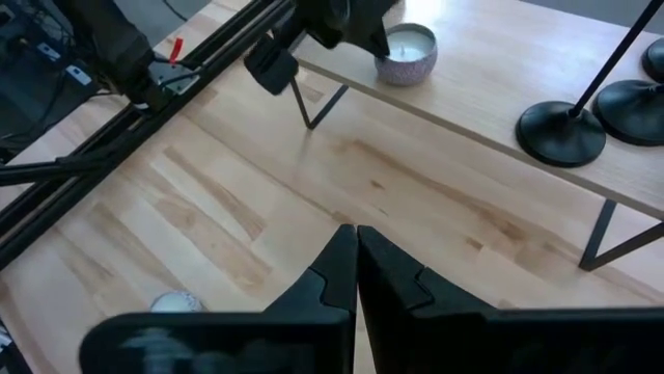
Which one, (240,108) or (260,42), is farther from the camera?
(240,108)

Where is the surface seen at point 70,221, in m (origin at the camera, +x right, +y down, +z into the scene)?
(-0.404, 0.054, 0.519)

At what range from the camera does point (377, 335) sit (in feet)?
0.272

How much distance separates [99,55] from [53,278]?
32.0 cm

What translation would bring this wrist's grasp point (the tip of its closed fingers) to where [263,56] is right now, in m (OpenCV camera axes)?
(-0.065, -0.124, 0.163)

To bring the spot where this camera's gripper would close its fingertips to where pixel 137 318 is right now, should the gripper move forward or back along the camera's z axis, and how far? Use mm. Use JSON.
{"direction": "back", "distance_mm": 74}

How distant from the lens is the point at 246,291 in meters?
0.427

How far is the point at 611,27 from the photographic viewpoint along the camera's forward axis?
0.348 meters

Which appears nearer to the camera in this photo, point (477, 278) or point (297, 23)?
point (297, 23)

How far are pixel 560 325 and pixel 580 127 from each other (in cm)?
32.3

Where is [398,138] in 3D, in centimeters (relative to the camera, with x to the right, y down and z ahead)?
(10.2, -7.2, 50.2)

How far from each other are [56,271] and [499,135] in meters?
0.600

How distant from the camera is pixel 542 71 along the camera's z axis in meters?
0.335

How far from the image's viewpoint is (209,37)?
64.8 cm

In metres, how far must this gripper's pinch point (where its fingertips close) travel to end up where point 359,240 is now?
0.017

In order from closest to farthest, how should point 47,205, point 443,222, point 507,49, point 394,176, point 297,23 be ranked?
point 297,23 → point 507,49 → point 443,222 → point 394,176 → point 47,205

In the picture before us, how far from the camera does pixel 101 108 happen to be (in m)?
0.625

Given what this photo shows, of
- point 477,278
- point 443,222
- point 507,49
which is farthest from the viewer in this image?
point 443,222

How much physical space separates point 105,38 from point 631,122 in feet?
1.938

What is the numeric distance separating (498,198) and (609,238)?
0.126 m

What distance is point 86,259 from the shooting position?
483 mm

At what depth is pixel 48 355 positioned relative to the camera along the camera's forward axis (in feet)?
1.394

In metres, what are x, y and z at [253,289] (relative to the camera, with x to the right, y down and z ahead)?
(-0.097, 0.129, 0.427)

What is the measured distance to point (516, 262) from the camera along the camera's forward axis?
396mm

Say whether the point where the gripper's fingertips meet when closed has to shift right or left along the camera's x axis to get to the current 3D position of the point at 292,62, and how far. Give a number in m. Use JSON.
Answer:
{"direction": "left", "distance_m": 0.041}

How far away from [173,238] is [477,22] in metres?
0.480

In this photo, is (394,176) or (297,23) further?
(394,176)
